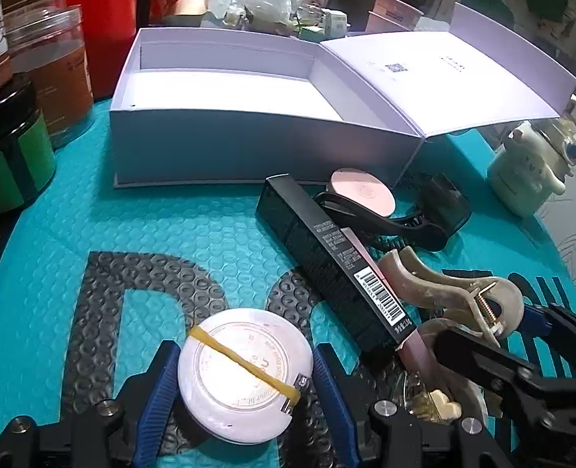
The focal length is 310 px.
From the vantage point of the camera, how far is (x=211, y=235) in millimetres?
173

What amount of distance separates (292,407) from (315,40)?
0.49m

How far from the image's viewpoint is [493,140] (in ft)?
1.63

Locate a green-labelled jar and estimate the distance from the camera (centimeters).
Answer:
(4,154), 11.7 centimeters

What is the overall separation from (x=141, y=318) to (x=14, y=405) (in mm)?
79

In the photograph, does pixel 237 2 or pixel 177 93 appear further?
pixel 237 2

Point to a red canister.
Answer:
(102, 19)

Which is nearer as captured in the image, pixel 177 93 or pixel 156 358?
pixel 156 358

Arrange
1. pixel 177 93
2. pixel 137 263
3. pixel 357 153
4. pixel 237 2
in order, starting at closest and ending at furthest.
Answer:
1. pixel 137 263
2. pixel 357 153
3. pixel 177 93
4. pixel 237 2

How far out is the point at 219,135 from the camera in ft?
0.57

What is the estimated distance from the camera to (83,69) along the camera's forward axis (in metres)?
0.18

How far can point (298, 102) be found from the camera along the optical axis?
0.32m

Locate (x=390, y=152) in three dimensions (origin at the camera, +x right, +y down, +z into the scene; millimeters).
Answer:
(80, -64, 225)

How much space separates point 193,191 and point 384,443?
176mm

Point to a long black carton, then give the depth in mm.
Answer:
[325,260], 159 mm

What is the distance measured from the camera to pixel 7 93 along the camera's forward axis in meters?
0.11

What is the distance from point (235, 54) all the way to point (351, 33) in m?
0.52

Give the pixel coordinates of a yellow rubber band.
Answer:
(247, 365)

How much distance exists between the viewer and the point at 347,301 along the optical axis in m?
0.15

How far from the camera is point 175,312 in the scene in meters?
0.14

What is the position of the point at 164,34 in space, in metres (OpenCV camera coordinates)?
(-0.128, -0.233, 0.279)
